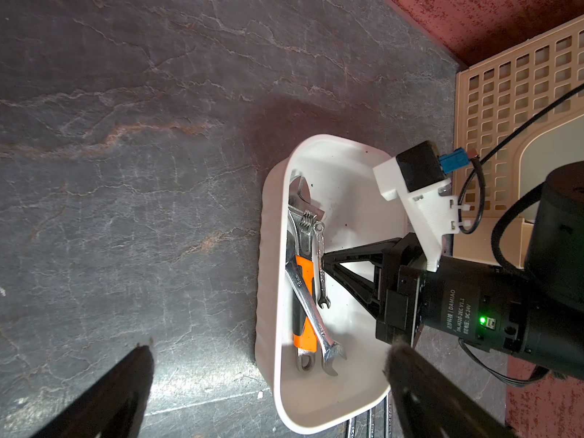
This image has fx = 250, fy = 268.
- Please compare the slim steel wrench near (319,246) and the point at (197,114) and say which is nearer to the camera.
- the point at (197,114)
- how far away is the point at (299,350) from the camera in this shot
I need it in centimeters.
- approx. 27.2 cm
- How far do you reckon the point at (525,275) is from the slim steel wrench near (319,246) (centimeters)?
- approx. 16.8 cm
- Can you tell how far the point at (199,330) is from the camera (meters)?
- approx. 0.223 m
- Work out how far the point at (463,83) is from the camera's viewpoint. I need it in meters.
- approx. 0.468 m
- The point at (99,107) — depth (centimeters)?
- approx. 18.0 cm
